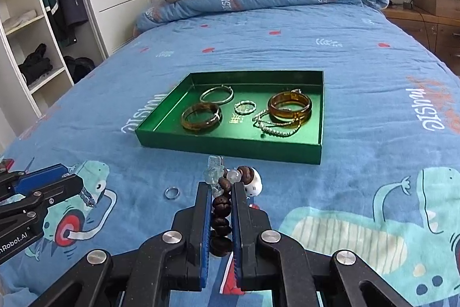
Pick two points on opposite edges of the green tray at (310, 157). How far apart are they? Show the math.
Real size ≈ 31.0 cm
Edge pixels: (153, 108), (323, 117)
Size in pixels = √((323 − 153)² + (117 − 108)²) = 170 px
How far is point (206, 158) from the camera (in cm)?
36.1
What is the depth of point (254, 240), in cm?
7.6
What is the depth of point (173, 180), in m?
0.342
